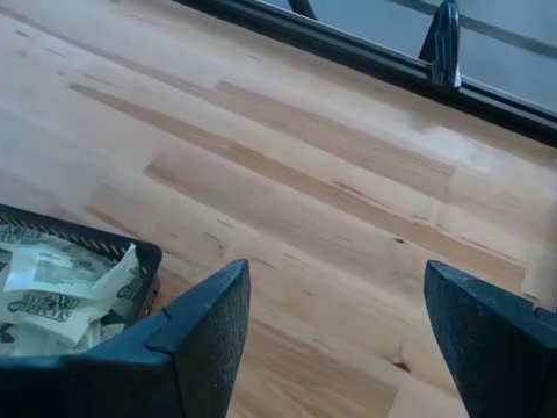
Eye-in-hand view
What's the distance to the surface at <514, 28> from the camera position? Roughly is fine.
Around 160 cm.
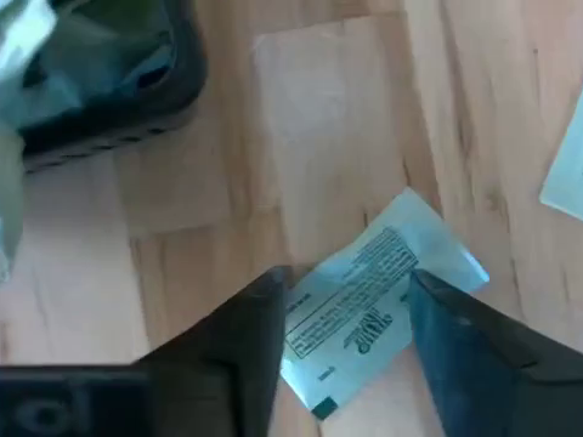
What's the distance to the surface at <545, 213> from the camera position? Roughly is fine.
Around 10 cm.
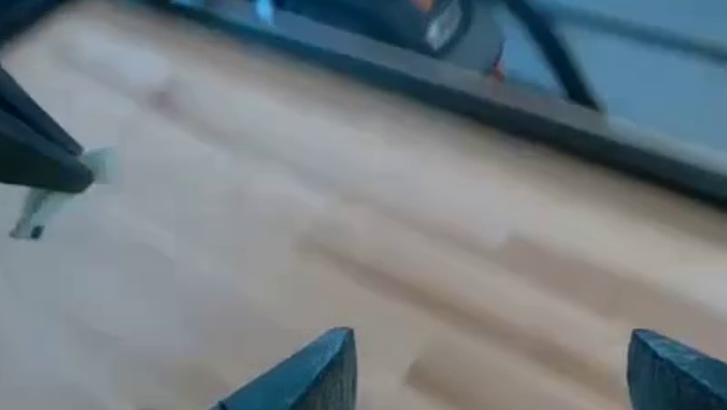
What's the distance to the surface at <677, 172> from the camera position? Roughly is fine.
Around 34 cm.
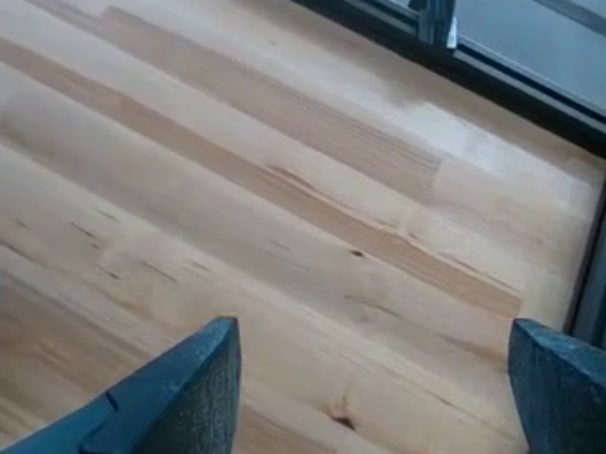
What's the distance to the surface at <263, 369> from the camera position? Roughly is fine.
Around 28 cm.
